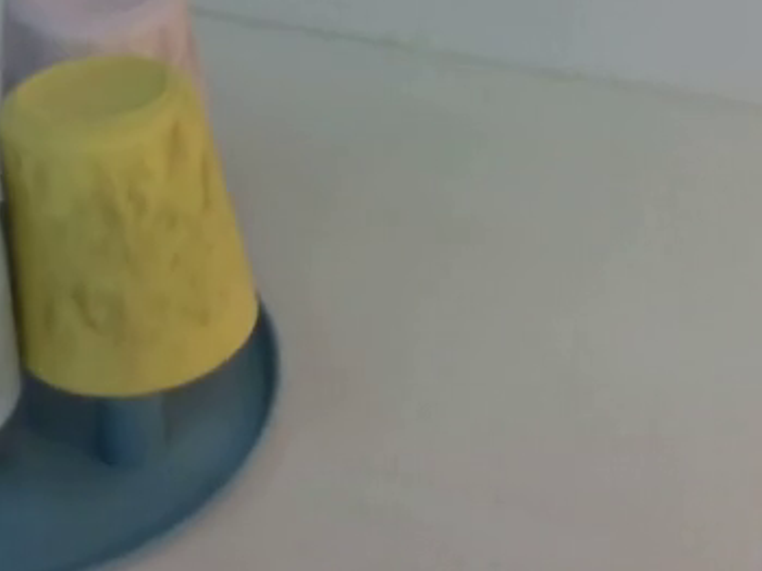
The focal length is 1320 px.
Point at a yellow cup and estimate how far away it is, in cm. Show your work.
Location: (131, 269)
Edges: (103, 58), (148, 393)
Apparent size = sqrt((148 - 103)^2 + (393 - 58)^2) = 338 px
Real size ≈ 10.1 cm
Distance = focal length * real size / apparent size = 1320 * 10.1 / 338 = 39.4 cm
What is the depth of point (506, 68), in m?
0.658
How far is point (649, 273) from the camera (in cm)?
54.9
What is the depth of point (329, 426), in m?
0.471
